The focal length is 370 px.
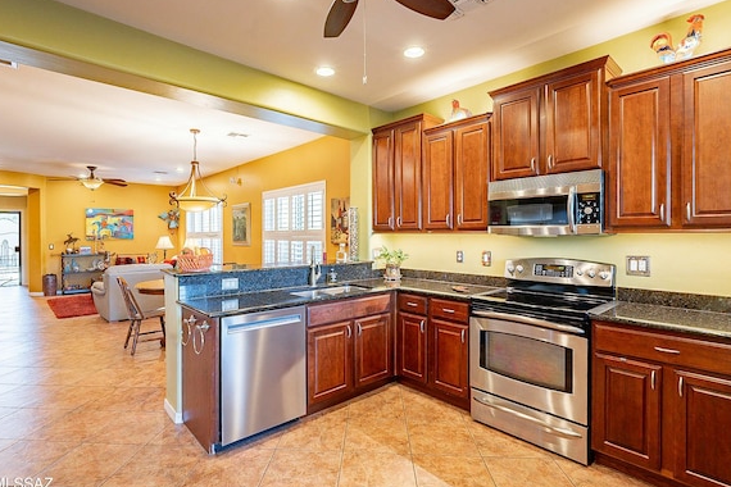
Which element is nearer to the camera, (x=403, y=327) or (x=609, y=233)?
(x=609, y=233)

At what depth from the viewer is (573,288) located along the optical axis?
2.97 metres

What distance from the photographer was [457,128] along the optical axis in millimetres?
3465

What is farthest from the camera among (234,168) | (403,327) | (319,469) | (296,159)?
(234,168)

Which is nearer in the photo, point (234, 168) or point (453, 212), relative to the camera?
point (453, 212)

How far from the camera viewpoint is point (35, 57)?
2.21 metres

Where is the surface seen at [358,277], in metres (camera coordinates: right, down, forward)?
(-0.08, 0.36, 4.08)

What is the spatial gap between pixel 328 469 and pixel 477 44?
10.4ft

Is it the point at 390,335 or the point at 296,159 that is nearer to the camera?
the point at 390,335

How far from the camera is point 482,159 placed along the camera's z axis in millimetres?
3290

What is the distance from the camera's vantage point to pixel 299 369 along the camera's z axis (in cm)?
281

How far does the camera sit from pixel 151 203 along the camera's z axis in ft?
34.0

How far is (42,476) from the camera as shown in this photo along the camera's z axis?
2201 mm

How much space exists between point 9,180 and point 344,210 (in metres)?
8.20

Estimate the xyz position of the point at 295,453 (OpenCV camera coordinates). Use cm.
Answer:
(-47, 139, 250)

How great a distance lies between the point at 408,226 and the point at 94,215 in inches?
368

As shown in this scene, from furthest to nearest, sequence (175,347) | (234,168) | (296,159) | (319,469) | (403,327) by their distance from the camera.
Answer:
(234,168) → (296,159) → (403,327) → (175,347) → (319,469)

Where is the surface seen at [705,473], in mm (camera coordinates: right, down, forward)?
(1742, 1179, 2022)

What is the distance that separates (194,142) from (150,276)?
2.38 meters

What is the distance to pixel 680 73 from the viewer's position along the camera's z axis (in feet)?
7.58

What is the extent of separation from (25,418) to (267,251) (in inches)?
168

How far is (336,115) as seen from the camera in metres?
3.85

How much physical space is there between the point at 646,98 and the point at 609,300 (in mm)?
1383
